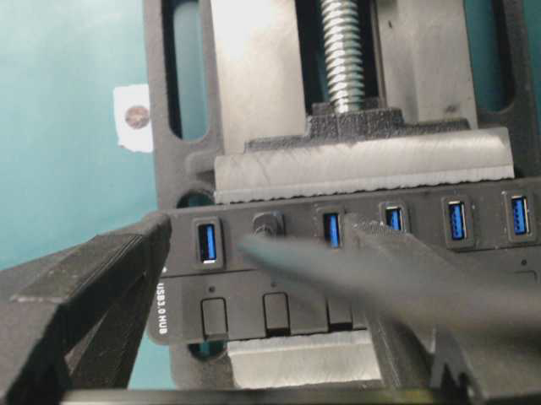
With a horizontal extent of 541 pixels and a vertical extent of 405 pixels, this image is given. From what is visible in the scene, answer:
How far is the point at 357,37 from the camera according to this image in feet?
0.661

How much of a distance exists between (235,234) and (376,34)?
0.100m

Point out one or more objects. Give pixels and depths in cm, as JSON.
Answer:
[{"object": "USB plug", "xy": [268, 223], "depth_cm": 18.2}, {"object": "fixed hub", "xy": [254, 283], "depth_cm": 18.2}]

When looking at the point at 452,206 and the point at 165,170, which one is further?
the point at 165,170

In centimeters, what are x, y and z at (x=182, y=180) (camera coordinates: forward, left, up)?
(23.0, 3.6, 1.2)

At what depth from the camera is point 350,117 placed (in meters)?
0.193

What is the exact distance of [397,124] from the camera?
0.192 metres

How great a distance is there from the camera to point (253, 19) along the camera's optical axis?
0.214m

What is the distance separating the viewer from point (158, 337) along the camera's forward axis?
181 mm

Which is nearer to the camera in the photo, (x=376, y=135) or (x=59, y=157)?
(x=376, y=135)

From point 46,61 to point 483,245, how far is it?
199 mm

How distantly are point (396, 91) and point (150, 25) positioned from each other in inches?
4.29

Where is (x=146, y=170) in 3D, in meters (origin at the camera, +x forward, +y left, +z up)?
(0.242, 0.053, 0.018)

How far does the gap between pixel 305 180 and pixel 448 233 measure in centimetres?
5.0

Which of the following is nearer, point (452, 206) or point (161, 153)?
point (452, 206)

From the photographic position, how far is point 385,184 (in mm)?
185

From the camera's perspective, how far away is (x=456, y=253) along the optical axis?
0.600 feet

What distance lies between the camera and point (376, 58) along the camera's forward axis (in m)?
0.217
